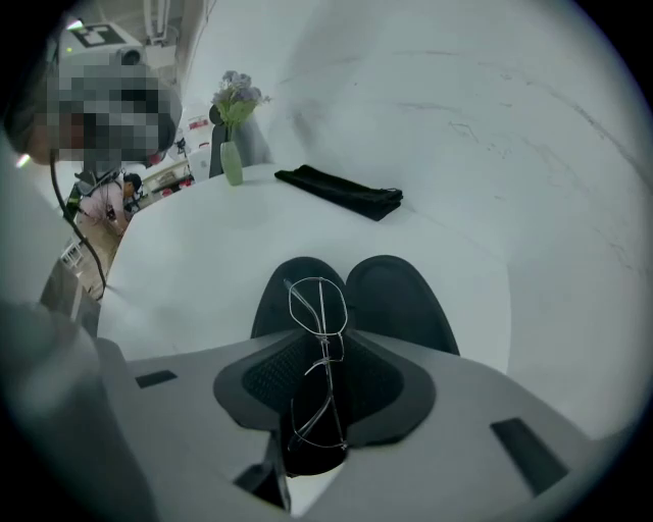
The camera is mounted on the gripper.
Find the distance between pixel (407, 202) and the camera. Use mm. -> I'd say 302 mm.
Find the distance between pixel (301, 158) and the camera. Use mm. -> I'd say 449 mm.
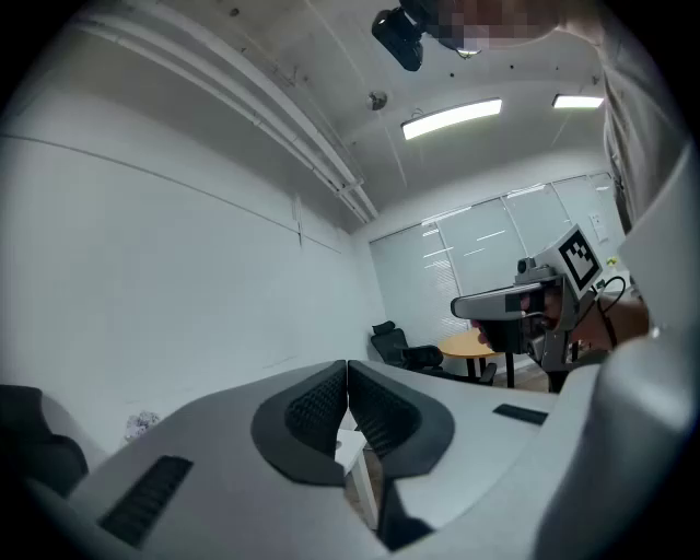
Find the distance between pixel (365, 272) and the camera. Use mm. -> I'd say 2484 mm.
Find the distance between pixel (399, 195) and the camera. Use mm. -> I'd say 2440 mm.
